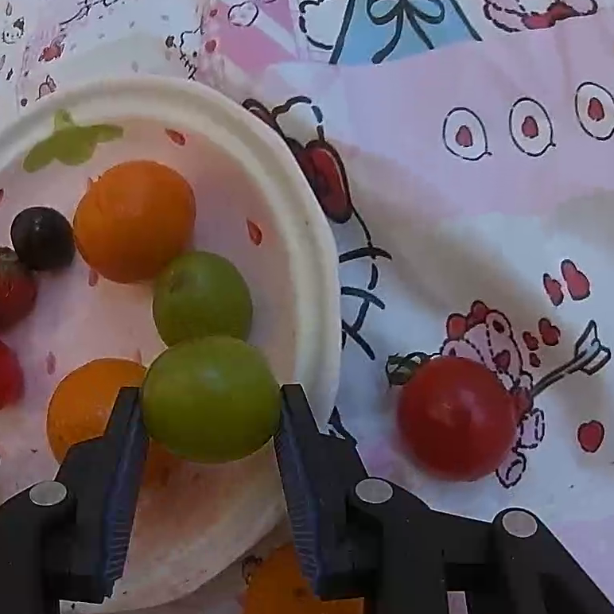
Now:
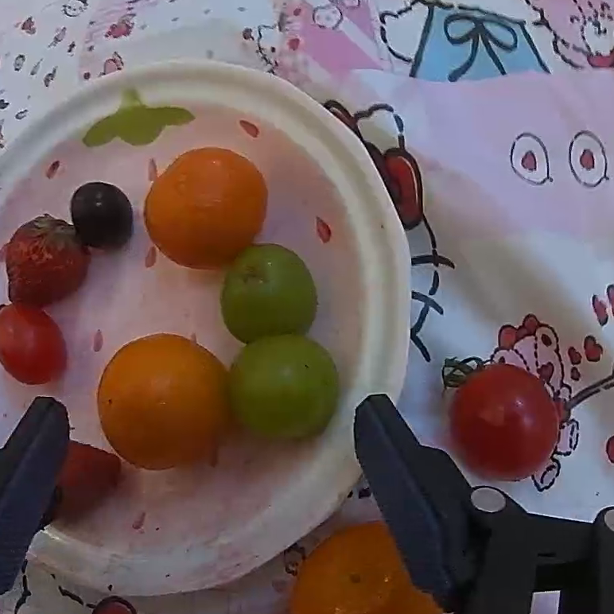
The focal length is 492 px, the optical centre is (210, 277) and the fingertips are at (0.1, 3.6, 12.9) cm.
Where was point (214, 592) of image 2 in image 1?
[174, 607]
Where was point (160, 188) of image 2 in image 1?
[85, 206]
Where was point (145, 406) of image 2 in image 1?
[86, 424]
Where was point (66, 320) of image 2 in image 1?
[20, 345]
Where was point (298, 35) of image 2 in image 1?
[214, 36]
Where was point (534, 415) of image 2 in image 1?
[485, 408]
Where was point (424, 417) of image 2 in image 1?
[370, 419]
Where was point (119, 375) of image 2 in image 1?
[65, 395]
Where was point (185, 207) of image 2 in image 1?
[106, 223]
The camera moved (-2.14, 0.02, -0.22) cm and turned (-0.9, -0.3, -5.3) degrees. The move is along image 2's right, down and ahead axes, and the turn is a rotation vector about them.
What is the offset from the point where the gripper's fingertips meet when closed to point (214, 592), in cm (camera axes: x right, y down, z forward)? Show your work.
Same point in image 1: (174, 607)
Lens distortion: too large to triangulate
Depth: about 14.3 cm
Right of the camera: about 0.1 cm
Down from the camera: about 10.8 cm
From the fingertips = (right, down, depth) - fingertips = (0.1, 10.8, 14.3) - (0.1, 3.6, 12.9) = (0.0, 7.2, 1.4) cm
Between the fingers? no
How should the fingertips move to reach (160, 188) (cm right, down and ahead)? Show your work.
Same point in image 1: (85, 206)
Lens distortion: small
Without the rotation = (85, 206) rotated by (0.9, 0.3, 5.3) degrees = (95, 187)
Shift in x = 95 - 160 = -65 px
Pixels from centre = 95 - 210 = -115 px
Depth = (focal length * move right - pixels from centre * move ahead) / shift = (492 * (-2.14) - (-115) * (-0.22)) / (-65) = (-1052.88 - 25.3) / (-65) = -1078.18 / (-65) = 16.6 cm
Right of the camera = (x - centre x) * depth / focal length = (160 - 210) * 16.6 / 492 = -1.7 cm
Down from the camera = (y - centre y) * depth / focal length = (188 - 277) * 16.6 / 492 = -3.0 cm
From the fingertips = (right, down, depth) - fingertips = (-1.7, -3.0, 16.6) - (0.1, 3.6, 12.9) = (-1.8, -6.6, 3.7) cm
Between the fingers? no
